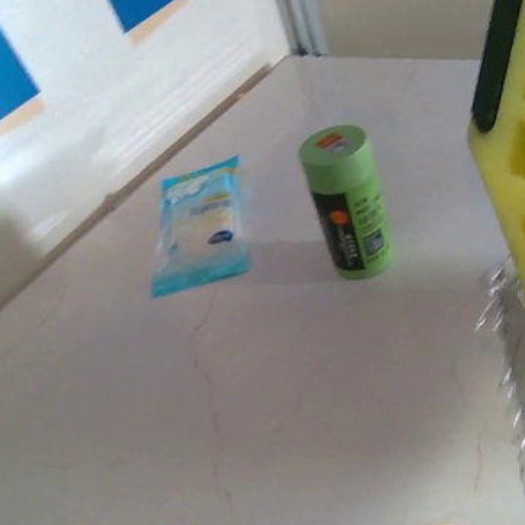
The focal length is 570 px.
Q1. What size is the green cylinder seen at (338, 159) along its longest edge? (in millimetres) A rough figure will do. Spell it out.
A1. one hundred fourteen millimetres

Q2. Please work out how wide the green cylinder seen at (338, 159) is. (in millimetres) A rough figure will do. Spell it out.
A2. forty-nine millimetres

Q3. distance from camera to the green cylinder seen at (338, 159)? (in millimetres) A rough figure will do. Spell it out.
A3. three hundred eighty millimetres

